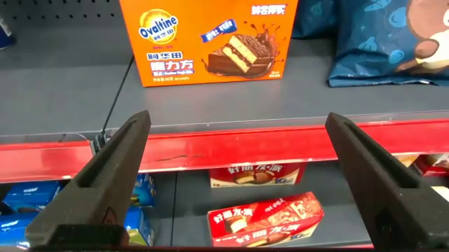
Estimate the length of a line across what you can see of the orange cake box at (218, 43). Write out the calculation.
Real size ≈ 18.0 cm
Edge pixels: (131, 43), (288, 43)
Size in pixels = 288 - 131 = 157 px
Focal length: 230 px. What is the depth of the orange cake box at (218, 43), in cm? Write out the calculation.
Distance from the camera = focal length * real size / size in pixels = 230 * 18.0 / 157 = 26.4 cm
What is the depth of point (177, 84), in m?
0.293
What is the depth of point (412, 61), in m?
0.257
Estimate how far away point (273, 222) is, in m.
0.466
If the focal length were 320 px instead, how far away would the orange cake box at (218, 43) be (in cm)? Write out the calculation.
Distance from the camera = focal length * real size / size in pixels = 320 * 18.0 / 157 = 36.7 cm
